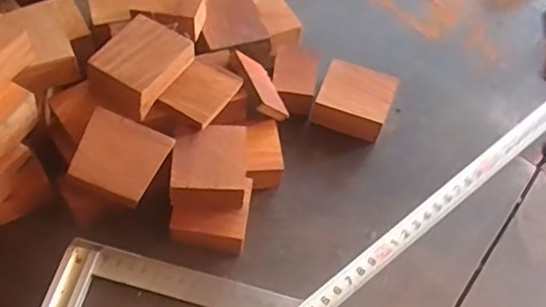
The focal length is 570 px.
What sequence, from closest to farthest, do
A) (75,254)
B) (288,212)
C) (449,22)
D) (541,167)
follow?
(75,254) → (288,212) → (541,167) → (449,22)

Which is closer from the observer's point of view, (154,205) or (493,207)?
(154,205)

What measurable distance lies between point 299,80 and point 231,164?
135 mm

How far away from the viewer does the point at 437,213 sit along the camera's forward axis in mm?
386

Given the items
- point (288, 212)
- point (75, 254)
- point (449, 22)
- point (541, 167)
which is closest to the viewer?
point (75, 254)

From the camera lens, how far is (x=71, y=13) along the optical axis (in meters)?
0.488

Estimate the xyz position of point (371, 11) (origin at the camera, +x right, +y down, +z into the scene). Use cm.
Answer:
(9.6, -14.1, 61.8)

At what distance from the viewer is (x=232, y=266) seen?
43.8 centimetres

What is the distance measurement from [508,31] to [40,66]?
45.1cm

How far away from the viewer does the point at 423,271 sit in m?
0.453

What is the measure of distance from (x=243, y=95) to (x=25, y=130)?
171 mm

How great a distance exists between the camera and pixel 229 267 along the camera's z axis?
17.20 inches

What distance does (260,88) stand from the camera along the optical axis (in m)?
0.477

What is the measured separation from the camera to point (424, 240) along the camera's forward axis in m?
0.467

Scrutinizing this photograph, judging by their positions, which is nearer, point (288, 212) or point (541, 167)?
point (288, 212)

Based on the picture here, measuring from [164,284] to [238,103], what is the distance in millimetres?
158

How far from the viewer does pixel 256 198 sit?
1.568 ft

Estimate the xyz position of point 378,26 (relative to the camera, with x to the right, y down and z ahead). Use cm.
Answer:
(10.1, -12.4, 60.8)

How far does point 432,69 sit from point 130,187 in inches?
12.93

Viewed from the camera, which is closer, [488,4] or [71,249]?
[71,249]

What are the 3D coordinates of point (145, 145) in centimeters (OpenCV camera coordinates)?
(-9.1, -0.5, 40.3)

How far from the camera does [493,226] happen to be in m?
0.482

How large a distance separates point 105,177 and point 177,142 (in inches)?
2.54
